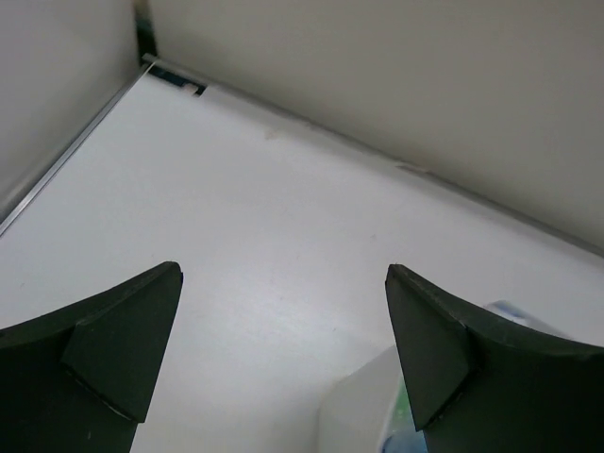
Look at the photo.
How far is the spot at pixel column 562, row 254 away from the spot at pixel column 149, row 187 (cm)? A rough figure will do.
76 centimetres
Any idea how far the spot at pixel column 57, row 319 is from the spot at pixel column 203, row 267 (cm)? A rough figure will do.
47 centimetres
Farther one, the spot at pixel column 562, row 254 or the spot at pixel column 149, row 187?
the spot at pixel column 562, row 254
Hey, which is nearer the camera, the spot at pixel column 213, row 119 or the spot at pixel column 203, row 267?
the spot at pixel column 203, row 267
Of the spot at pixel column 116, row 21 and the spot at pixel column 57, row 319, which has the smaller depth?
the spot at pixel column 57, row 319
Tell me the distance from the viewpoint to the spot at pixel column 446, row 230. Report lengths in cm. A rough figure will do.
66 centimetres
